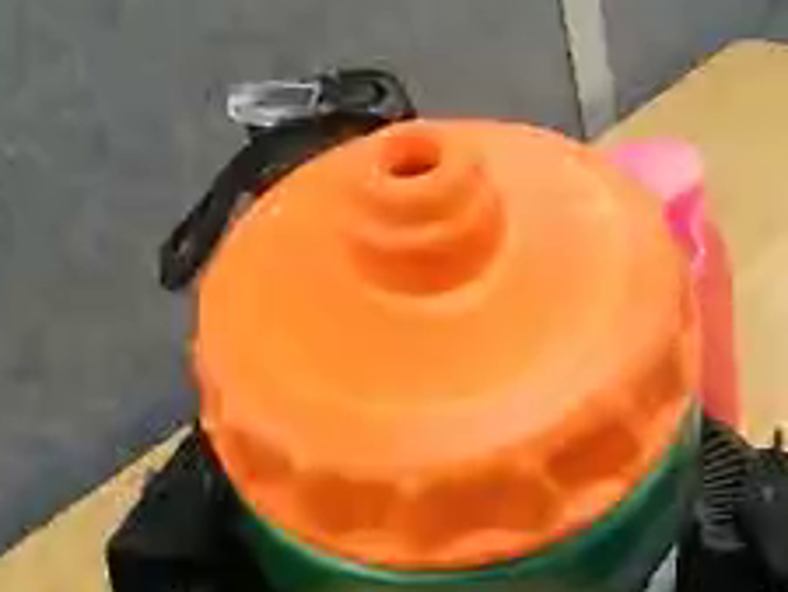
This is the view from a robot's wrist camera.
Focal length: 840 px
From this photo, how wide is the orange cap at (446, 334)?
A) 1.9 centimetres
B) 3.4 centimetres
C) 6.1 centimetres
C
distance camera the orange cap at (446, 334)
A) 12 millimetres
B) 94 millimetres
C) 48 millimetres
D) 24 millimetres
B
